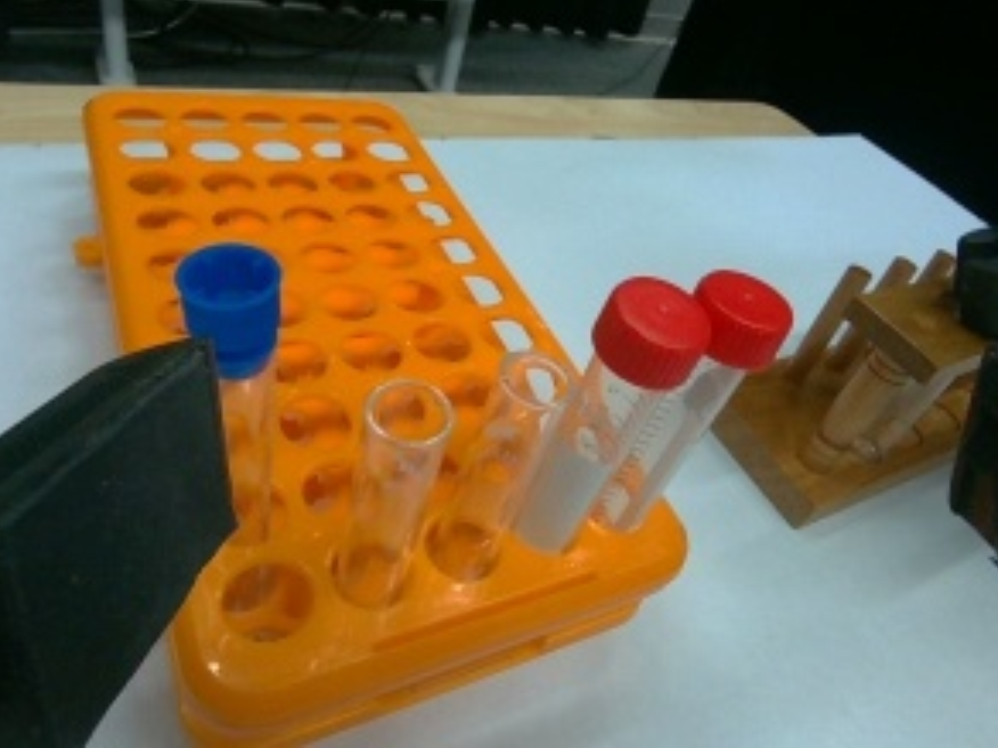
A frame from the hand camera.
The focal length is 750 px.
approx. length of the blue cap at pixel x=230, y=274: 22 millimeters
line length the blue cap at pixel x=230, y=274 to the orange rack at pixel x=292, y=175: 164 millimeters
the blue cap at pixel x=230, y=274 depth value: 124 millimeters
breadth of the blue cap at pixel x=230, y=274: 14 millimeters
